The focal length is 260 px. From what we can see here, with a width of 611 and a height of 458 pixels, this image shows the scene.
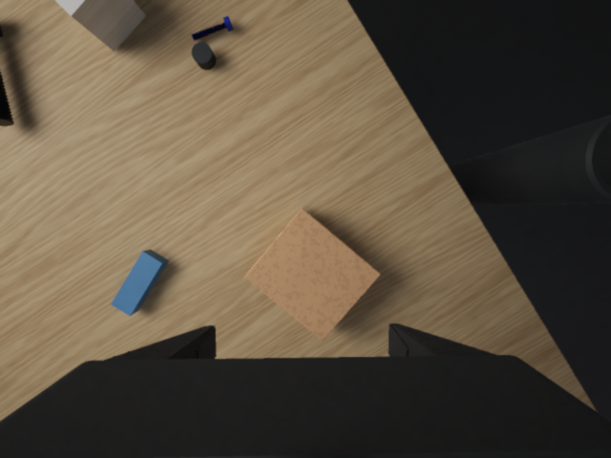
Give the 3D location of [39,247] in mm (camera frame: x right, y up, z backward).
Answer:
(-284, -20, -277)

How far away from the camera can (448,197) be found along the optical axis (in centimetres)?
27.3

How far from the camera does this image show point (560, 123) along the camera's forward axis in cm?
101.6

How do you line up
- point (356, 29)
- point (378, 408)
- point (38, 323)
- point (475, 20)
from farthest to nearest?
point (475, 20)
point (38, 323)
point (356, 29)
point (378, 408)

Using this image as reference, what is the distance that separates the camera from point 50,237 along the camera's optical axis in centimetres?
27.7

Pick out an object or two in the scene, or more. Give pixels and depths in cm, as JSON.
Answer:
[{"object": "block", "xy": [139, 281], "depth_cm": 26.6}, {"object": "bolt", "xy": [214, 29], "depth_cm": 25.3}, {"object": "cap", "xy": [203, 55], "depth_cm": 25.1}, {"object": "box", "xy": [312, 274], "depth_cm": 24.1}]

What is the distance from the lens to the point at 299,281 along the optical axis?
24.2 centimetres

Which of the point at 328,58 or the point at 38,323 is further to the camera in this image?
the point at 38,323

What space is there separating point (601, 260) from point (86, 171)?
1.647m

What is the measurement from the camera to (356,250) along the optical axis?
0.910 ft

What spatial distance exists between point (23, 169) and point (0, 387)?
24.4 centimetres

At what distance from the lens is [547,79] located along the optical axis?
1004mm

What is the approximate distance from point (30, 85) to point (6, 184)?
0.106m

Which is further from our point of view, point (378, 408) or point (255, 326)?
point (255, 326)

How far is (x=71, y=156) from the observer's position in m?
0.270

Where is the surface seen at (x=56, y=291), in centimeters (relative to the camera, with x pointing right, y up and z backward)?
(-26.9, -6.8, -28.1)

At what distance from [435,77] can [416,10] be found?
0.261m

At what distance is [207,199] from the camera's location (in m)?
0.273
